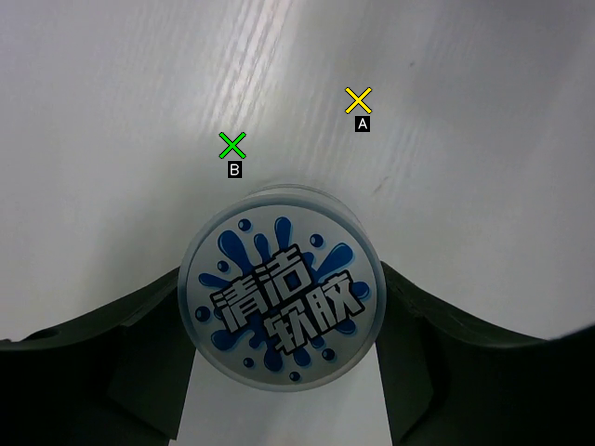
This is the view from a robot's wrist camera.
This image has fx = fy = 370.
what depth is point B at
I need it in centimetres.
16.9
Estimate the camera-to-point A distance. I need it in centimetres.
17.6
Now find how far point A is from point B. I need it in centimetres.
6.4
